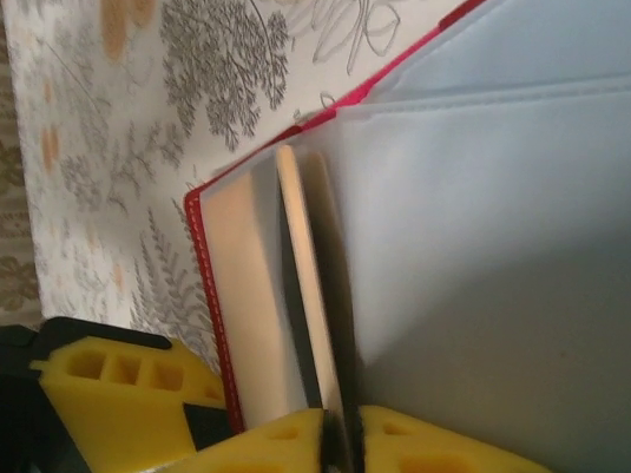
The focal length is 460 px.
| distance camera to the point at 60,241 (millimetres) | 386 |
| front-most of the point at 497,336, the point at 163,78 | point at 497,336 |
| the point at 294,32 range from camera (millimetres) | 113 |
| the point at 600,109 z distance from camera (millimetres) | 60 |
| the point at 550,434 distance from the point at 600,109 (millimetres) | 48 |
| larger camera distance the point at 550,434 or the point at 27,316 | point at 27,316 |
